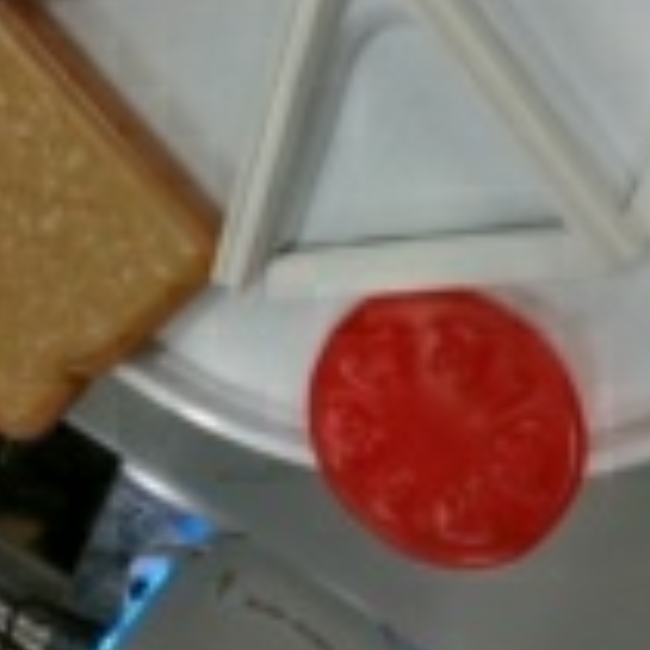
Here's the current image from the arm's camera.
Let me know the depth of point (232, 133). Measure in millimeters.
218 mm
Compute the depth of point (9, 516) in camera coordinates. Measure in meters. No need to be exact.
0.74 m
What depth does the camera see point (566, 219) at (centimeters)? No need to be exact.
18 cm
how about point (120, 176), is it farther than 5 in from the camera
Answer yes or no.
yes
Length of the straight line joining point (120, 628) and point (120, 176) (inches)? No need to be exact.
14 in
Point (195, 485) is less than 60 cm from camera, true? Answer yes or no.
yes
